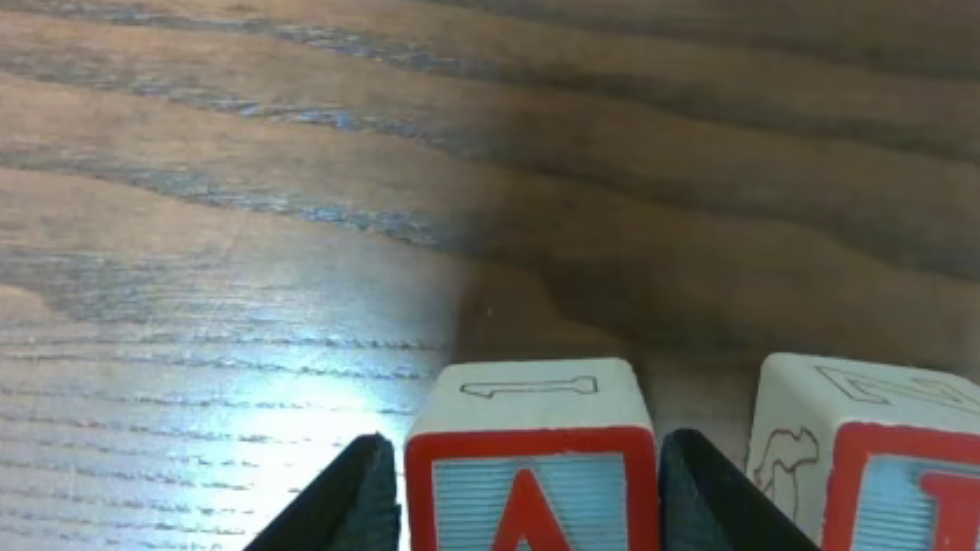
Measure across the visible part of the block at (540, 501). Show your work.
Actual size: about 2.8 cm
Opposite edges: (409, 507), (656, 496)
Size in the image = sqrt((656 - 409)^2 + (507 - 496)^2) = 247 px
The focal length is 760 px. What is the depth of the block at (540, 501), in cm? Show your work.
Distance from the camera = focal length * actual size / size in the image = 760 * 2.8 / 247 = 8.6 cm
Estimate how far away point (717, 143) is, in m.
0.115
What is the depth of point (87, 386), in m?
0.122
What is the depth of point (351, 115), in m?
0.117
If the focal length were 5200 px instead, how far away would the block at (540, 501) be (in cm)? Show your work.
Distance from the camera = focal length * actual size / size in the image = 5200 * 2.8 / 247 = 58.9 cm
